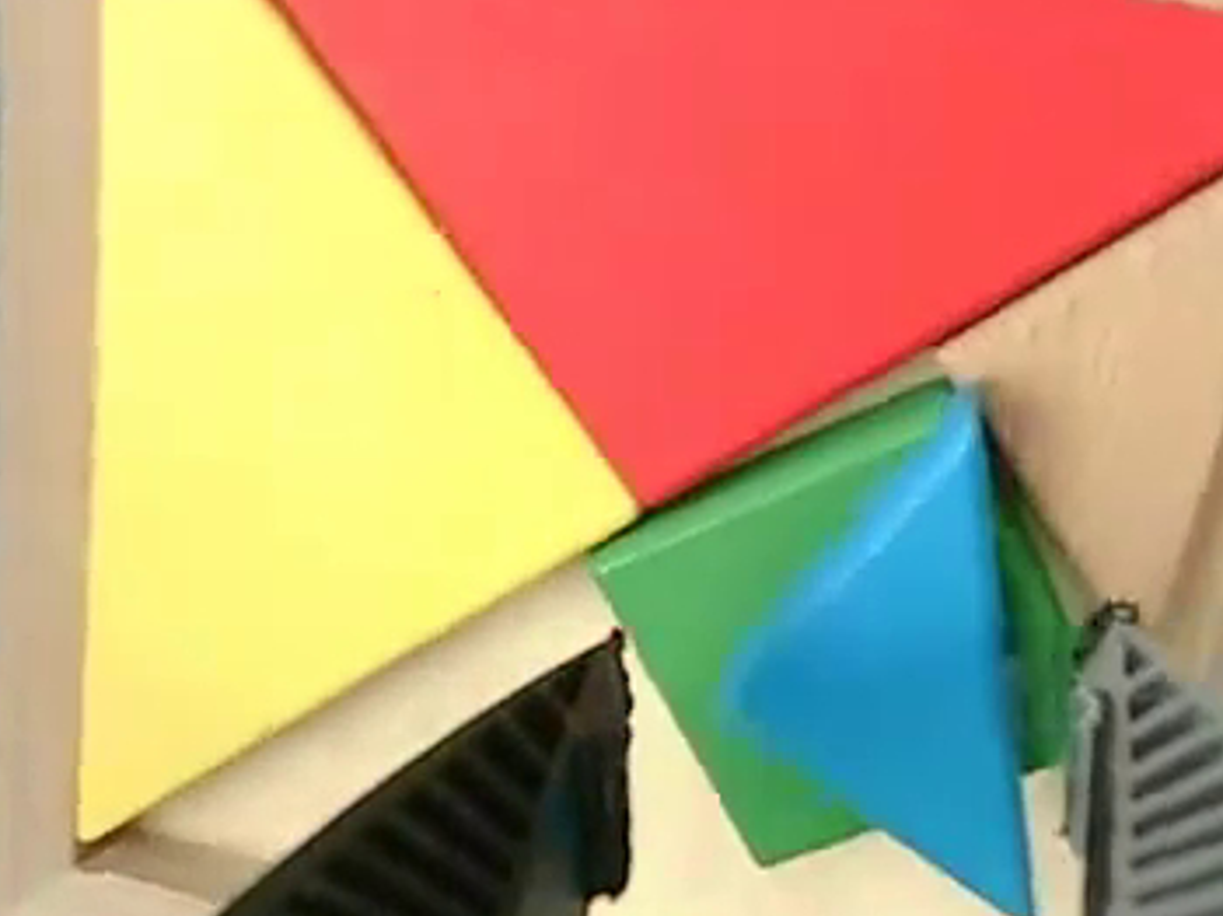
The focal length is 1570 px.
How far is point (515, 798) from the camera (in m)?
0.109
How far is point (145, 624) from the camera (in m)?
0.146
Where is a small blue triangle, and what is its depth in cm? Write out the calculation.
Pixel: (871, 683)
Endpoints: (727, 691), (1005, 656)
Size in the image = √((1005 - 727)² + (691 - 656)²) = 280 px
Physical size ≈ 2.4 cm
Distance = focal length · physical size / size in the image = 1570 · 2.4 / 280 = 13.5 cm
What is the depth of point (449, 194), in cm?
12.7
